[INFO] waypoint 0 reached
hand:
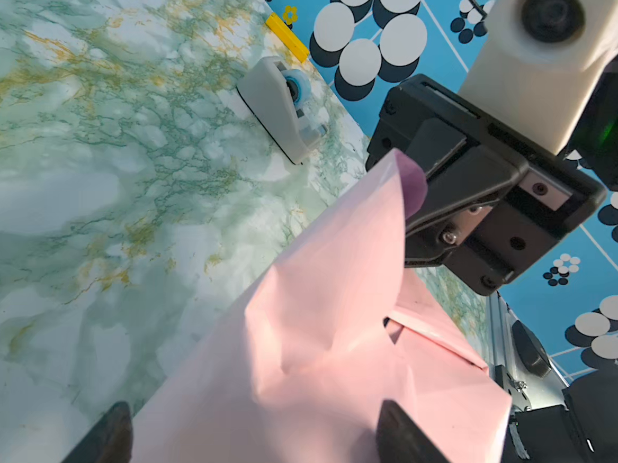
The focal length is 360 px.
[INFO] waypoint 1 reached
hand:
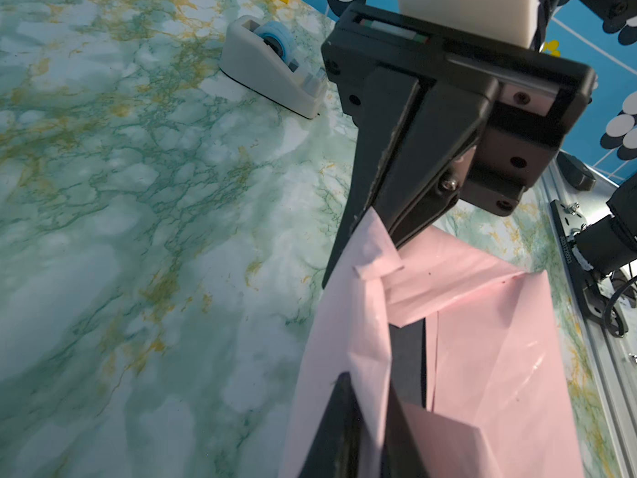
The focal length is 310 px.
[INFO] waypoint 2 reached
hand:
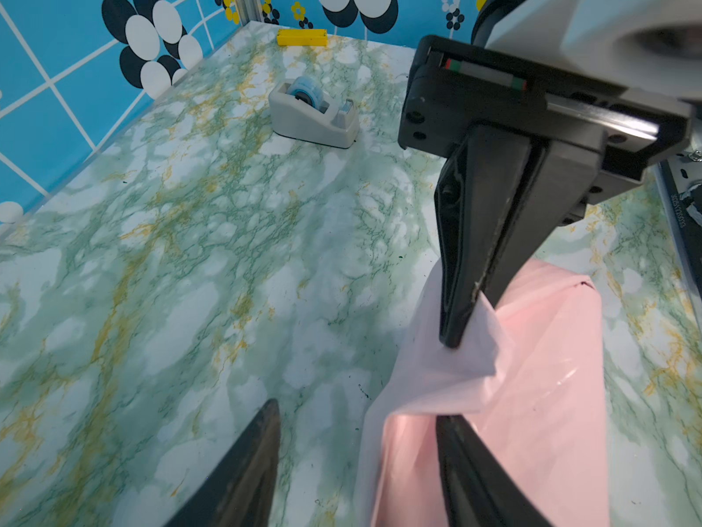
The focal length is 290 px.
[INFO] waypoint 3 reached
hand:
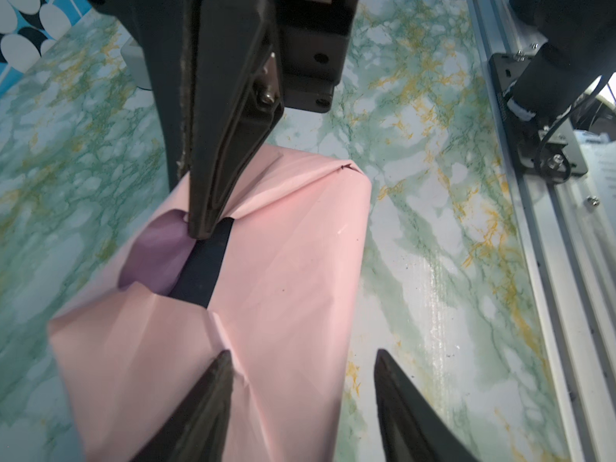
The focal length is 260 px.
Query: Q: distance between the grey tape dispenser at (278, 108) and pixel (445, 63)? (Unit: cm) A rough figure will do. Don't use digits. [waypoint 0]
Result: Thirty-eight centimetres
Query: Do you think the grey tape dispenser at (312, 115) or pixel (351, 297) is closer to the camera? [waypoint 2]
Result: Pixel (351, 297)
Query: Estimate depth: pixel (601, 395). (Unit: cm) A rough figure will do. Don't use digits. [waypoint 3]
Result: Twenty-one centimetres
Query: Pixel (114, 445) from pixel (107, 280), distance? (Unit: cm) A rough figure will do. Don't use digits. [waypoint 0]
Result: Sixteen centimetres
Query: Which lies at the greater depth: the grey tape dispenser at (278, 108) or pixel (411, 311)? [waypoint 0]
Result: The grey tape dispenser at (278, 108)
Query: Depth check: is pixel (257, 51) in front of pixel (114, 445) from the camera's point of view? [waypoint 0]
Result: No
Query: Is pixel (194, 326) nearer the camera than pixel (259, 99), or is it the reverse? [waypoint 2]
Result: Pixel (194, 326)
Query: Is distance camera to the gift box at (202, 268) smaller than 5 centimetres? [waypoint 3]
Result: No
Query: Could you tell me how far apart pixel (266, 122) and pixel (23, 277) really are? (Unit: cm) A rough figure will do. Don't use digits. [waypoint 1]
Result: Twenty-three centimetres
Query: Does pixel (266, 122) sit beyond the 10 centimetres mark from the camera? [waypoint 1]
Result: Yes
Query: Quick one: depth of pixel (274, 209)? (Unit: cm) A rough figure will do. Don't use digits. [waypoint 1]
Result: Twenty-nine centimetres
